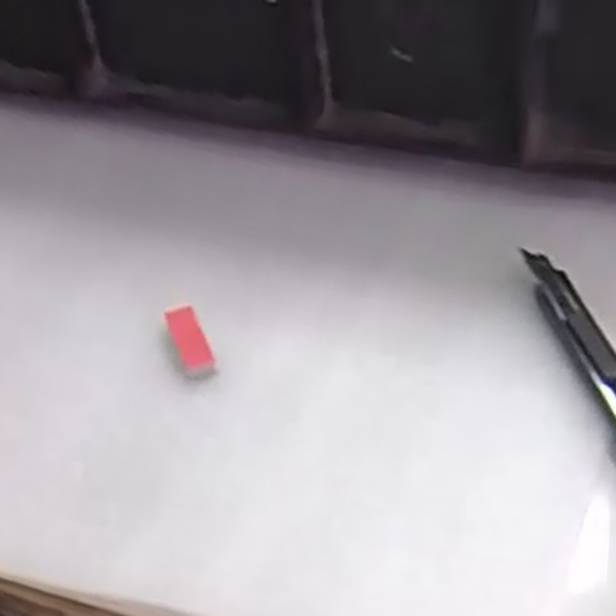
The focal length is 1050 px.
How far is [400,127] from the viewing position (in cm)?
48.6

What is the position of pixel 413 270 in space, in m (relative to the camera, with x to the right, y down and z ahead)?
(0.044, -0.016, 0.440)

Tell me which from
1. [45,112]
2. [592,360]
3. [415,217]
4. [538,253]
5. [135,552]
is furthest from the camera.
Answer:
[45,112]

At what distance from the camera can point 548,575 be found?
31.5 cm

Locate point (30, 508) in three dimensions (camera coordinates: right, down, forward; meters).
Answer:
(-0.094, 0.068, 0.357)

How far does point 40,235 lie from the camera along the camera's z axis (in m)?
0.492

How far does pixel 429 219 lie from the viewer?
1.520 feet

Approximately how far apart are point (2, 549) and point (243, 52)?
264 millimetres

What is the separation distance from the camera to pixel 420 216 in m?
0.466

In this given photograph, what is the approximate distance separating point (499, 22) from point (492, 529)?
8.50 inches

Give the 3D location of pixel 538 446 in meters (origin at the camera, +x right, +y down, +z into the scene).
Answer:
(0.077, 0.046, 0.351)

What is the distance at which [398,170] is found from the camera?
49.0 centimetres

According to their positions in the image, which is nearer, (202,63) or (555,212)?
(555,212)

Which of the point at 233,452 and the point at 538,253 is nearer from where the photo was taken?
the point at 233,452

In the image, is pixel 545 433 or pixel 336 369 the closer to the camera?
pixel 545 433

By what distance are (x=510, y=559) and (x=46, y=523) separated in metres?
0.152

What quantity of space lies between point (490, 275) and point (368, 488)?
0.117 meters

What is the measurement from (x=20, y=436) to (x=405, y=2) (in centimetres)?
23.4

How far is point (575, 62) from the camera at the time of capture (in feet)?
1.471

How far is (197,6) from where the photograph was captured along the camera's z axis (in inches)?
19.34

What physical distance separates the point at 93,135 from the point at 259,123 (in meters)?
0.090

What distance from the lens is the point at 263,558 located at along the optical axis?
0.324m

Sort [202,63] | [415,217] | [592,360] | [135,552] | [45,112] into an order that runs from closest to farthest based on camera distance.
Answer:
[135,552] → [592,360] → [415,217] → [202,63] → [45,112]
